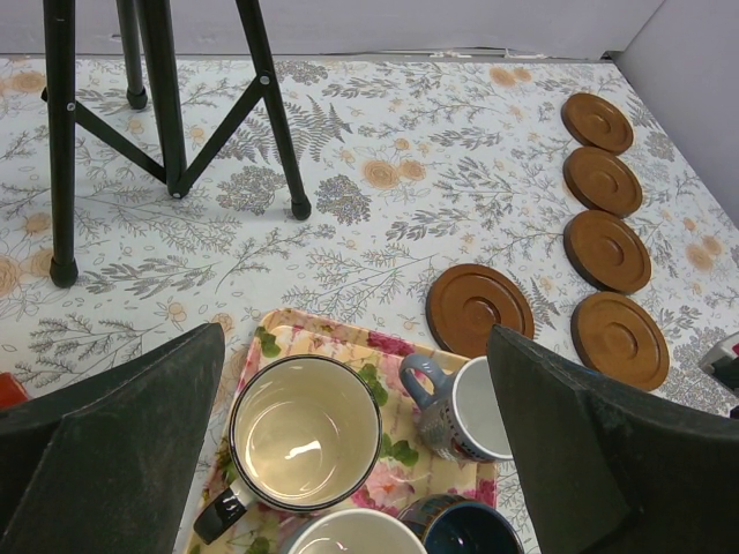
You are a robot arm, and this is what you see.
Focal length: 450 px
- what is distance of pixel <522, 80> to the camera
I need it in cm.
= 65.2
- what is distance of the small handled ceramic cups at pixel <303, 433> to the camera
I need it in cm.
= 33.8
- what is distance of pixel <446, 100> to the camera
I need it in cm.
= 58.2
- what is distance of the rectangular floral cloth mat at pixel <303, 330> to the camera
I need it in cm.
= 38.4
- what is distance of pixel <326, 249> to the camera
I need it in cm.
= 43.1
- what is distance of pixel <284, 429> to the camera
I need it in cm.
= 33.6
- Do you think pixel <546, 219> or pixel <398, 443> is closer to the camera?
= pixel <398, 443>
